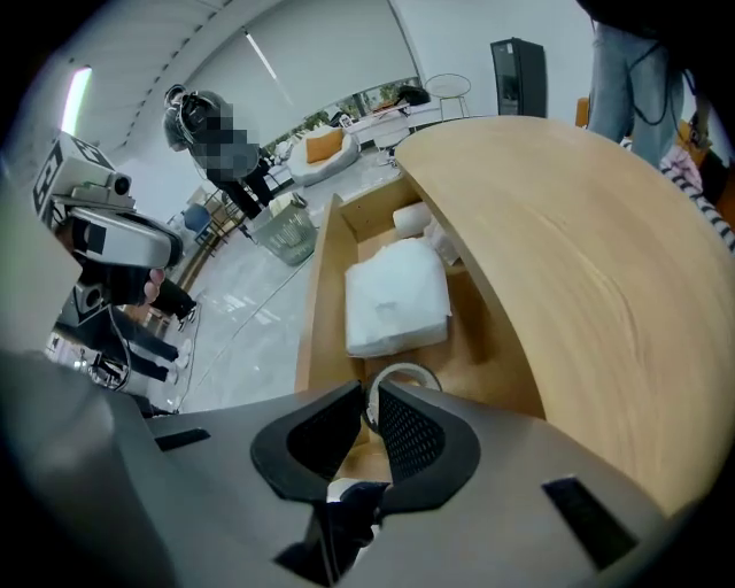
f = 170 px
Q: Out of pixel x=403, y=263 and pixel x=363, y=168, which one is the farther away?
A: pixel x=363, y=168
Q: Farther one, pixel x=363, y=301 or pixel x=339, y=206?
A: pixel x=339, y=206
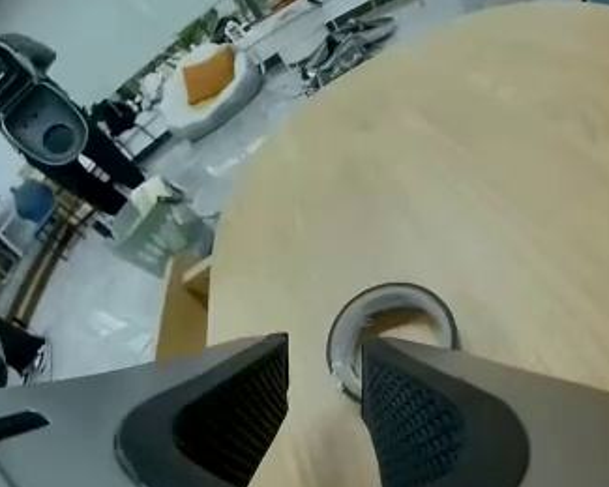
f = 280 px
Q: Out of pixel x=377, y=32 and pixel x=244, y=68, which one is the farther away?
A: pixel x=244, y=68
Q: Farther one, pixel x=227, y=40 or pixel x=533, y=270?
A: pixel x=227, y=40
